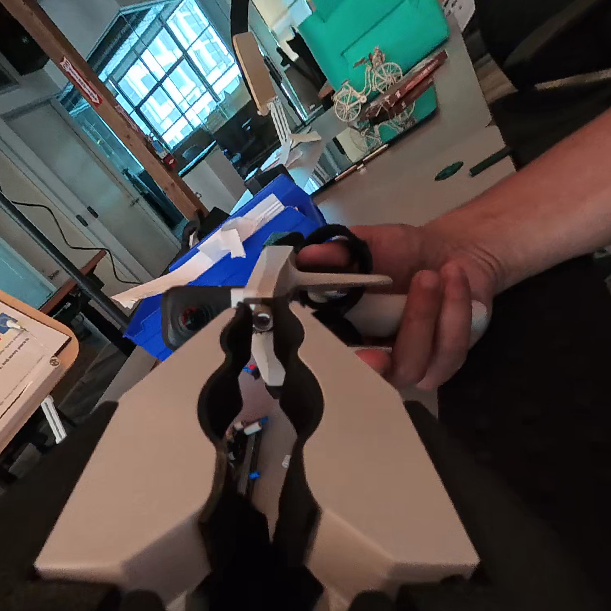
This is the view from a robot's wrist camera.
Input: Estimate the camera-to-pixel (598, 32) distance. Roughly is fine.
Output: 35 inches.
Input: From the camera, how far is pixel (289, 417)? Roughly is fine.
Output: 4 inches.
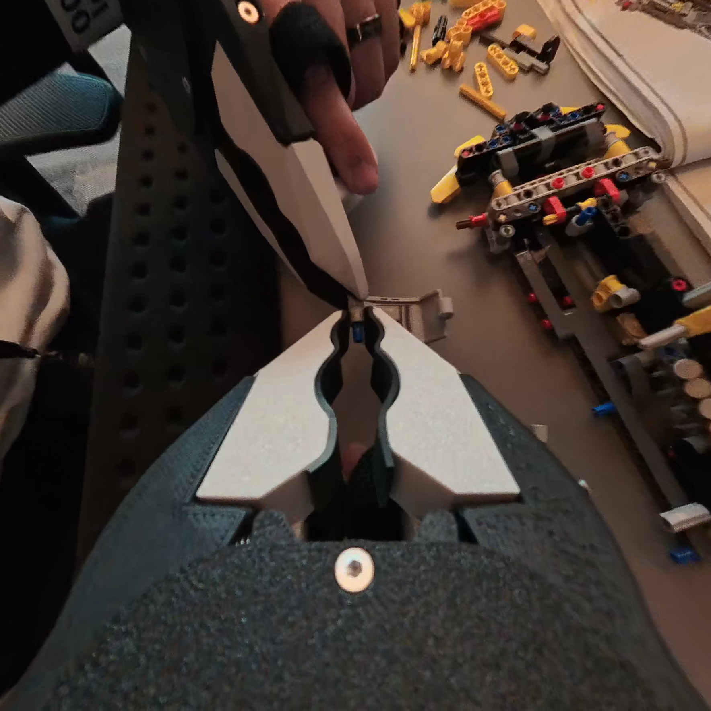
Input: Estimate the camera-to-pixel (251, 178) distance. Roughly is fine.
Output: 6 inches.
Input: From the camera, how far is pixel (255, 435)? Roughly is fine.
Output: 3 inches.
